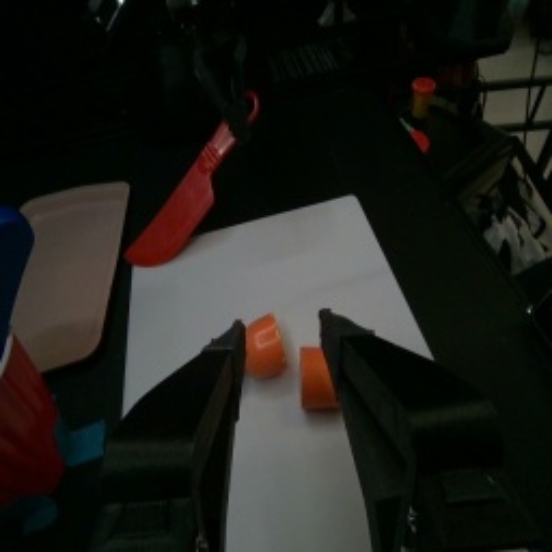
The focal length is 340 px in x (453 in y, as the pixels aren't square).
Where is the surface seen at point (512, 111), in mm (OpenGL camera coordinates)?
(805, 431, -1140)

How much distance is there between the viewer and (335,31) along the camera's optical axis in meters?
0.633

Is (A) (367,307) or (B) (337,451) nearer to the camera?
(B) (337,451)

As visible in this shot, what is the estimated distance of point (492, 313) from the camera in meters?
0.316

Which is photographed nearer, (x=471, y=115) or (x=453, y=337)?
(x=453, y=337)

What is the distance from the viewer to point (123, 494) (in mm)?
69

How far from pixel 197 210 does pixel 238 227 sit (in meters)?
0.051

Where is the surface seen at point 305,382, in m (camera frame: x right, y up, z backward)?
(0.022, -0.059, -0.257)

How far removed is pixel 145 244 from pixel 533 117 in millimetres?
1340

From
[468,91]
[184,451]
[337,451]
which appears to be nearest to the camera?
[184,451]

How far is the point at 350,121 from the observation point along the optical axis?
501mm

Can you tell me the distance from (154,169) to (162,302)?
191 millimetres

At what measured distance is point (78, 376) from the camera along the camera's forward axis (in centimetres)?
30.8

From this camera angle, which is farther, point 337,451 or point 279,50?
point 279,50

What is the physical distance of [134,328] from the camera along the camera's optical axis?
331 millimetres

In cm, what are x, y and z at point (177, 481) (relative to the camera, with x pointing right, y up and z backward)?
(-2.0, -3.1, -6.9)

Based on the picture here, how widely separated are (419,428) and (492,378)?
10.32 inches

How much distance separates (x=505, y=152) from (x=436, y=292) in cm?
55.6

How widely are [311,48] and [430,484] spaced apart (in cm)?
65.4

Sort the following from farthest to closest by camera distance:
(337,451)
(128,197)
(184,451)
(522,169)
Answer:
(522,169) > (128,197) > (337,451) > (184,451)

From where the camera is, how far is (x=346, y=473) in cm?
24.9

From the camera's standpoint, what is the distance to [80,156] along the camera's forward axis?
0.500 meters

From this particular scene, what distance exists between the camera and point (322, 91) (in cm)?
55.1
